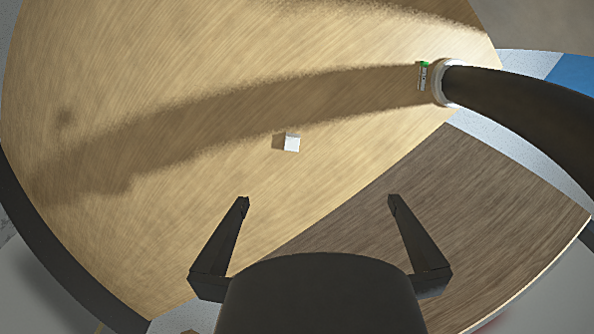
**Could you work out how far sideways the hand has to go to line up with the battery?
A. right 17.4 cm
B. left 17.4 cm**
A.

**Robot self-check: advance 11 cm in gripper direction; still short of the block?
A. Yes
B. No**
A.

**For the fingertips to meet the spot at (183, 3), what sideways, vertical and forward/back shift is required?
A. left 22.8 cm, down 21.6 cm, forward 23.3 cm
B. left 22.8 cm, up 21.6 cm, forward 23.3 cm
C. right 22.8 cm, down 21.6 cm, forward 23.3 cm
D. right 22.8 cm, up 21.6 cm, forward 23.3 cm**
B.

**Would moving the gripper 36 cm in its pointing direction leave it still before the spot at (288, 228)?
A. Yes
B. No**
B.

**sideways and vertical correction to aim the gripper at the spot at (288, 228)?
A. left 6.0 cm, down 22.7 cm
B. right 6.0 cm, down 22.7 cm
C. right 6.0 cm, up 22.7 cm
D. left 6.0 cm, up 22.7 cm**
A.

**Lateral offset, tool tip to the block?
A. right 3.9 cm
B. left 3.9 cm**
B.

